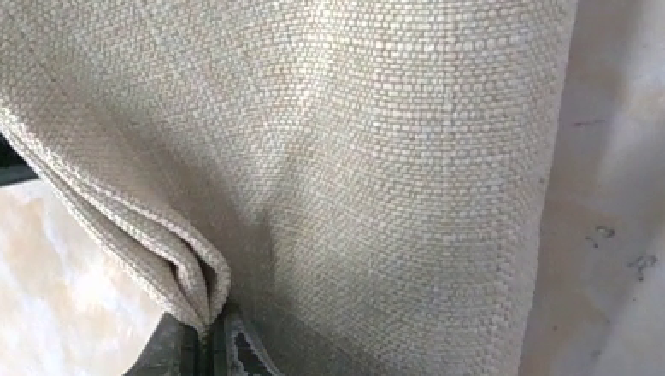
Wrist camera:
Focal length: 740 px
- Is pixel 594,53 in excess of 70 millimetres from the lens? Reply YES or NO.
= YES.
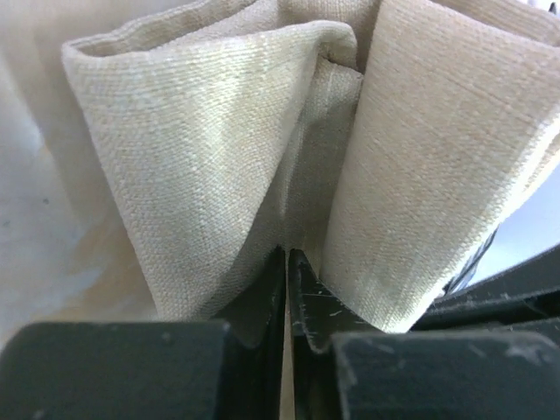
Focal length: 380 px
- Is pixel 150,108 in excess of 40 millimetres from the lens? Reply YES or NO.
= YES.
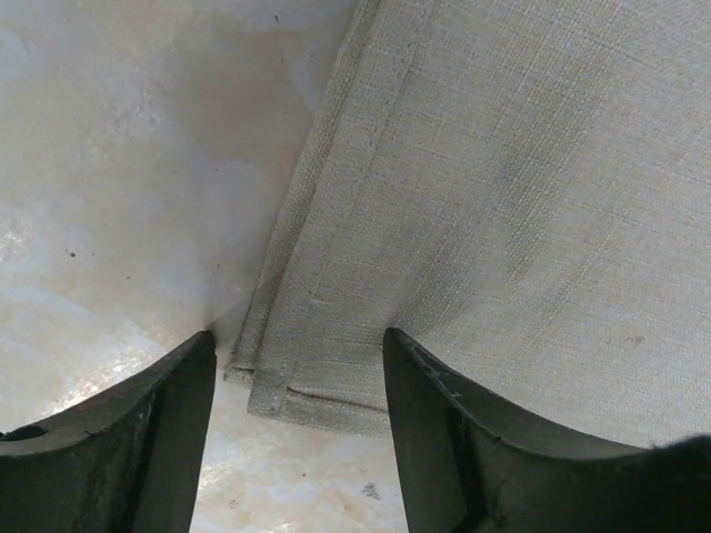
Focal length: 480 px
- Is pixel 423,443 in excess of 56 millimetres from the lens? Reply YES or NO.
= YES.
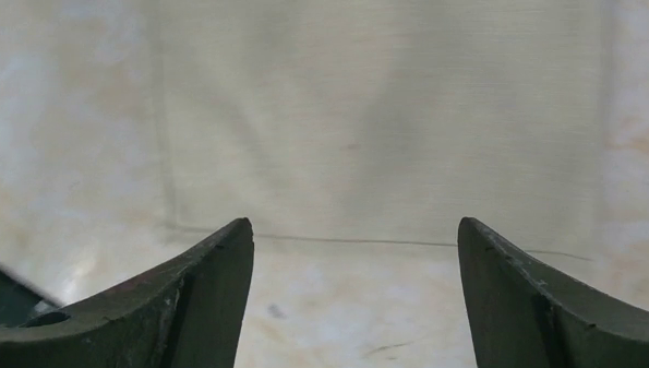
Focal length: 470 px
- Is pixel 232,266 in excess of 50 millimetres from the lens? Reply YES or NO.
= YES.
